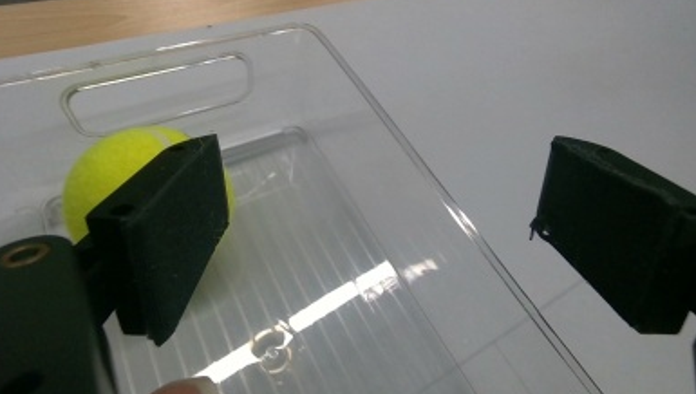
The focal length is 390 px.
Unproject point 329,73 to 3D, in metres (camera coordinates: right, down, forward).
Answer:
(-0.011, -0.077, 0.241)

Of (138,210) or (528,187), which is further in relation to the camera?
(528,187)

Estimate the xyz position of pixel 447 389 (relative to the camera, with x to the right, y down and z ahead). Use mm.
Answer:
(46, 89, 180)

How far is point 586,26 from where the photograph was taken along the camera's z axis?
0.406 metres

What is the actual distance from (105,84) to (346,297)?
0.480 ft

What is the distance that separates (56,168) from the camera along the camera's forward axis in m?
0.211

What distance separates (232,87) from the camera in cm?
26.9

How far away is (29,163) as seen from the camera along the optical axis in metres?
0.203

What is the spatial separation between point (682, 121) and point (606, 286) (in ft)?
1.199

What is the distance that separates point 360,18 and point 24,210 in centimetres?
27.9

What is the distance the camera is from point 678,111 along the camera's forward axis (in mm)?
345

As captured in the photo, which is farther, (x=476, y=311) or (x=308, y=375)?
(x=476, y=311)

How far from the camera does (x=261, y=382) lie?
168mm

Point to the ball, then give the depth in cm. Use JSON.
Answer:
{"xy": [111, 167], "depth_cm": 15.7}

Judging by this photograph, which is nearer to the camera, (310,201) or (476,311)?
(476,311)

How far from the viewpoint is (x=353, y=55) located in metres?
0.311

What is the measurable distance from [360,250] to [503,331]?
8.4cm

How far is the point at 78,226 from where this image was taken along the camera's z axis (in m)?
0.158
